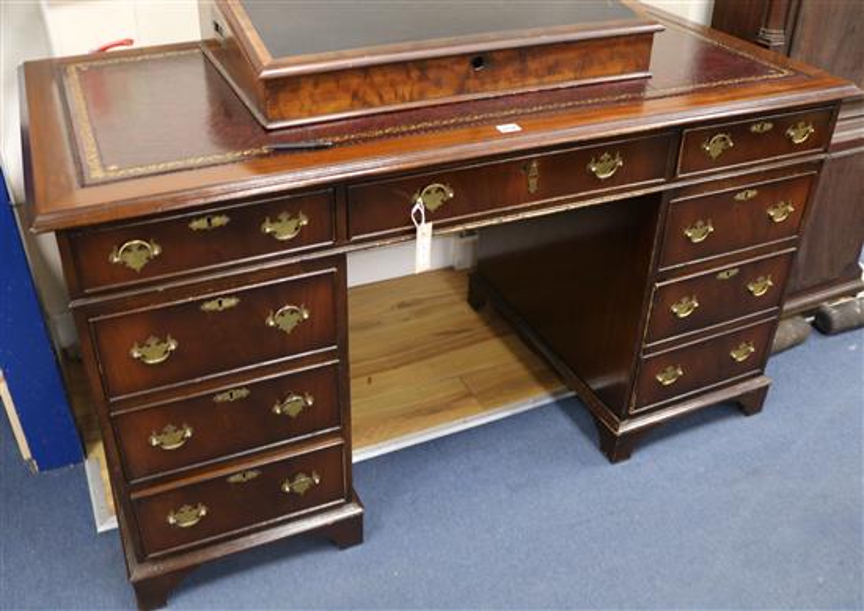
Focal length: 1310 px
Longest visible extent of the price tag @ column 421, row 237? 0.4 feet
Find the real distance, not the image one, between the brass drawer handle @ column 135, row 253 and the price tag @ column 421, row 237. 1.5 feet
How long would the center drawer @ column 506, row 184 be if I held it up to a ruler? 1.8 feet
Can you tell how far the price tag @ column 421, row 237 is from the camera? 7.0 feet
